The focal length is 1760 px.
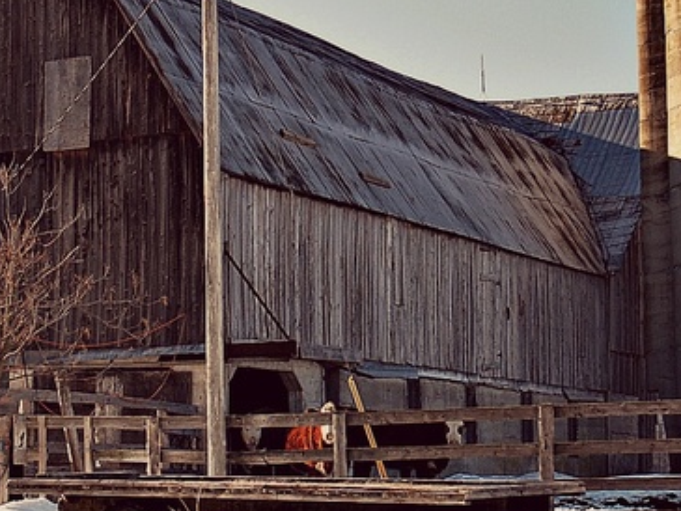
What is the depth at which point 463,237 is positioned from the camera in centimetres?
3738

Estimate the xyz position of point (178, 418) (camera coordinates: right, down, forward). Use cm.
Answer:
(-218, 220, 2391)

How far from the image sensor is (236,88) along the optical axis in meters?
32.4

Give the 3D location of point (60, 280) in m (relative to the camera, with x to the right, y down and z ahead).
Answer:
(-4.90, 0.44, 31.23)

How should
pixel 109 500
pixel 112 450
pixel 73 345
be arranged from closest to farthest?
pixel 109 500, pixel 112 450, pixel 73 345

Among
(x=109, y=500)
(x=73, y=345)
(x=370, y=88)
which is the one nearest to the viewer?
(x=109, y=500)

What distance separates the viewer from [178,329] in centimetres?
2989

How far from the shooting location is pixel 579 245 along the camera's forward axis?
43262 millimetres

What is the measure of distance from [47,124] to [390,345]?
312 inches

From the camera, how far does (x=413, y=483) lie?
18.1 meters

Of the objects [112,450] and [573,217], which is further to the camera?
[573,217]

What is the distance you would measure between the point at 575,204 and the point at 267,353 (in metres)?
17.8

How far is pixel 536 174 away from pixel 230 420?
23.0 m

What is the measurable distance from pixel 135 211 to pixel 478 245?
9918mm

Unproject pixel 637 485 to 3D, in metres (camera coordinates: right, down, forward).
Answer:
(3.87, 3.01, 22.85)

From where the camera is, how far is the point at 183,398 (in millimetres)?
30026

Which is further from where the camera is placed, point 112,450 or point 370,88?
point 370,88

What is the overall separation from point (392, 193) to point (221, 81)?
5093 mm

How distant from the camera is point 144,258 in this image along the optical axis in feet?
100.0

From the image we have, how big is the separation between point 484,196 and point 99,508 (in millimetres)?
21865

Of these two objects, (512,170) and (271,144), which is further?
(512,170)

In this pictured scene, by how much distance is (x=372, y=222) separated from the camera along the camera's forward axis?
34.2 m

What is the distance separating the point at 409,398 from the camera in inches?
1372
